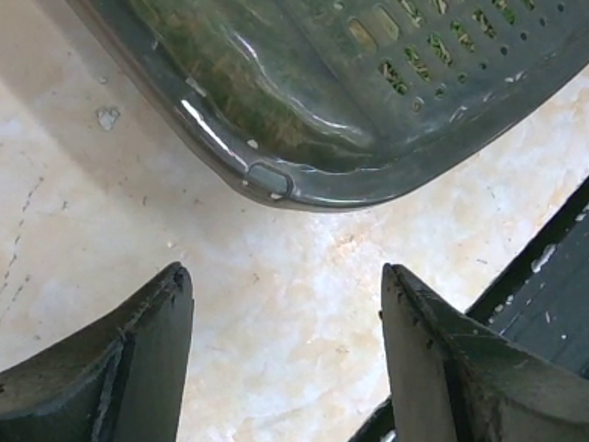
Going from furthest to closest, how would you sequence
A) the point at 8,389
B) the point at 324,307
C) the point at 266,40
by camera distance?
the point at 324,307
the point at 266,40
the point at 8,389

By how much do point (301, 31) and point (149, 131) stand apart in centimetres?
8.9

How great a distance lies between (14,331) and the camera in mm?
207

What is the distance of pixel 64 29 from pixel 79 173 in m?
0.054

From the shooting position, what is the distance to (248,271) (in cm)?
23.8

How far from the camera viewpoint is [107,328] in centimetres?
10.2

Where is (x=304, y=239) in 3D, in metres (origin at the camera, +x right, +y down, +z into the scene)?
(0.004, 0.007, 0.247)

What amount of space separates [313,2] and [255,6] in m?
0.027

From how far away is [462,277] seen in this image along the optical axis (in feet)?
0.898

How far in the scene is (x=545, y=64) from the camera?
0.200 meters

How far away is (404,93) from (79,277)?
131 mm

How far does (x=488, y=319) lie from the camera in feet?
0.914

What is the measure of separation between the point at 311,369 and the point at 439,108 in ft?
0.399

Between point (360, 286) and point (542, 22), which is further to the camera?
point (360, 286)

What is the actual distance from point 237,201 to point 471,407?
168 mm

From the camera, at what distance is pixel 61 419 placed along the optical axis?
65 millimetres

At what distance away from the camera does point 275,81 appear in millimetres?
156

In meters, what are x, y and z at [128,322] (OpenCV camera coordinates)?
(-0.029, 0.018, 0.105)

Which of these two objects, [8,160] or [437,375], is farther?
[8,160]

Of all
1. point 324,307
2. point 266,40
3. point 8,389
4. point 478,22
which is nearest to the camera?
point 8,389

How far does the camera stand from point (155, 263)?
8.86 inches

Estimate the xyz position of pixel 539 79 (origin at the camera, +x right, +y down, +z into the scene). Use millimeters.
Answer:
(83, -48, 201)
